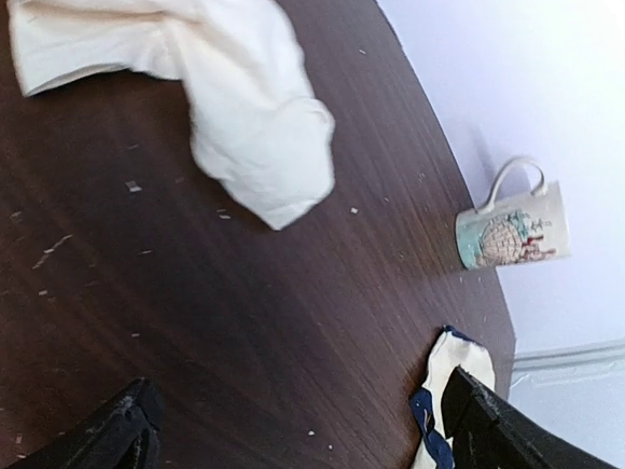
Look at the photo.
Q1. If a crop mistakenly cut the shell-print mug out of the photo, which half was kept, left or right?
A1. left

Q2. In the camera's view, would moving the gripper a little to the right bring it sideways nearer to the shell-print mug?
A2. yes

